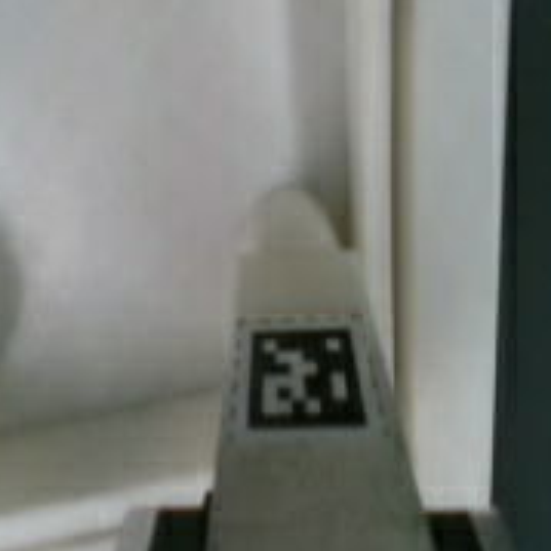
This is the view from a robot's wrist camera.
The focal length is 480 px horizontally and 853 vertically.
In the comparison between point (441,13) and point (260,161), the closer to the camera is point (441,13).
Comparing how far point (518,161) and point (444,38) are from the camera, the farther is point (518,161).
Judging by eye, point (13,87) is 13.6 cm from the camera.
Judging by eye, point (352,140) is 13.9 cm from the camera.
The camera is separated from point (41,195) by 14.3 cm.
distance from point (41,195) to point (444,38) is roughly 11.3 cm
